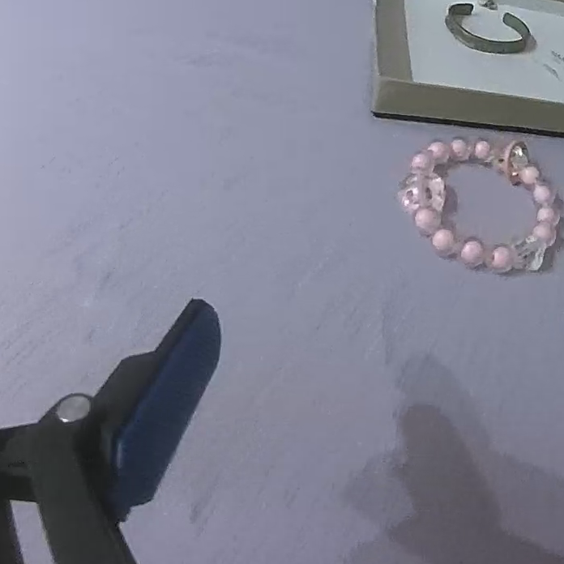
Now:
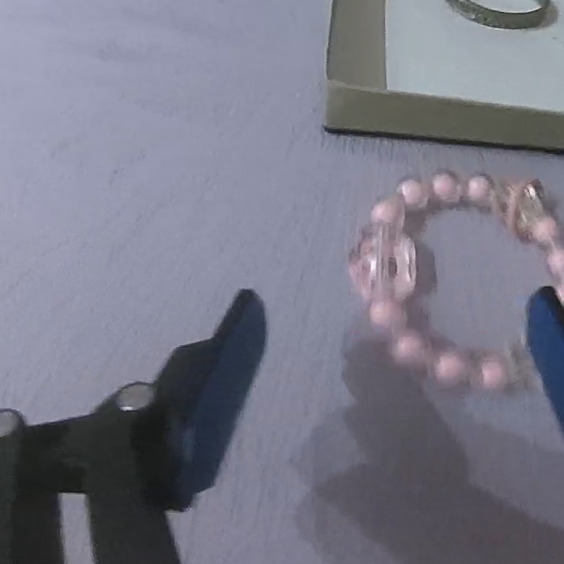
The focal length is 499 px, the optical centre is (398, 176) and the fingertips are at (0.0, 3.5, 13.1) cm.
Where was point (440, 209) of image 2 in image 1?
[456, 163]
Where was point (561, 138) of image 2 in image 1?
[541, 121]
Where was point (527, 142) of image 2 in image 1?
[516, 124]
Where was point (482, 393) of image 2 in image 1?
[495, 270]
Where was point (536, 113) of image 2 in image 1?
[522, 100]
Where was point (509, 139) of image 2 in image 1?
[503, 122]
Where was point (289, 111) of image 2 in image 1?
[346, 102]
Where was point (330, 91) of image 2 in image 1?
[380, 84]
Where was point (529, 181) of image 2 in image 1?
[517, 142]
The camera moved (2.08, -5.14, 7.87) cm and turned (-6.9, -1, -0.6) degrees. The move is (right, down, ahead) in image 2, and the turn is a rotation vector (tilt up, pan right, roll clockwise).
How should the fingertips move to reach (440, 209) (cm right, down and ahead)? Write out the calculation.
In image 1: (456, 163)
Lens distortion: small
Corrected for the turn = (456, 163) rotated by (6.9, 1, 0.6) degrees = (466, 103)
Shift in y = 103 - 209 = -106 px
Pixels from centre = 103 - 176 = -73 px
Depth = (focal length · move down - pixels from centre · move ahead) / shift = (499 · (-5.14) - (-73) · 7.87) / (-106) = (-2564.86 - (-574.51)) / (-106) = -1990.35 / (-106) = 18.8 cm
Right of the camera = (x - centre x) · depth / focal length = (440 - 398) · 18.8 / 499 = 1.6 cm
Down from the camera = (y - centre y) · depth / focal length = (209 - 176) · 18.8 / 499 = 1.2 cm
From the fingertips = (right, down, depth) - fingertips = (1.6, 1.2, 18.8) - (0.0, 3.5, 13.1) = (1.6, -2.3, 5.7) cm
Would the fingertips close on that exact spot? no
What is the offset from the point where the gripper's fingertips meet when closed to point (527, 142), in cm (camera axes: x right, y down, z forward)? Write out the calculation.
In image 1: (516, 124)
Lens distortion: small
Corrected for the turn = (516, 124) rotated by (6.9, 1, 0.6) degrees = (529, 63)
Shift in y = 63 - 142 = -79 px
Pixels from centre = 63 - 176 = -113 px
Depth = (focal length · move down - pixels from centre · move ahead) / shift = (499 · (-5.14) - (-113) · 7.87) / (-79) = (-2564.86 - (-889.31)) / (-79) = -1675.55 / (-79) = 21.2 cm
Right of the camera ≈ 5.6 cm
Down from the camera ≈ -1.5 cm
From the fingertips = (right, down, depth) - fingertips = (5.6, -1.5, 21.2) - (0.0, 3.5, 13.1) = (5.6, -5.0, 8.1) cm
Would the fingertips close on that exact spot? no
